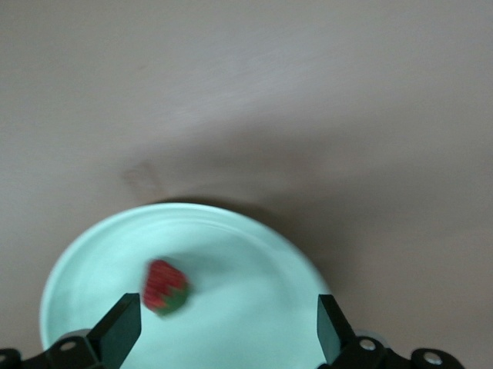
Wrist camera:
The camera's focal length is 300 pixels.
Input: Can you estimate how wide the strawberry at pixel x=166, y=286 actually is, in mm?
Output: 31 mm
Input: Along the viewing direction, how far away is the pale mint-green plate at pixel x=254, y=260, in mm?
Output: 209 mm
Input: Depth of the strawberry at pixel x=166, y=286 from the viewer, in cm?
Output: 19.2 cm
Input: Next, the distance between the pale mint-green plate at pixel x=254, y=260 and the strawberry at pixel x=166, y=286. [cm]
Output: 6.1 cm
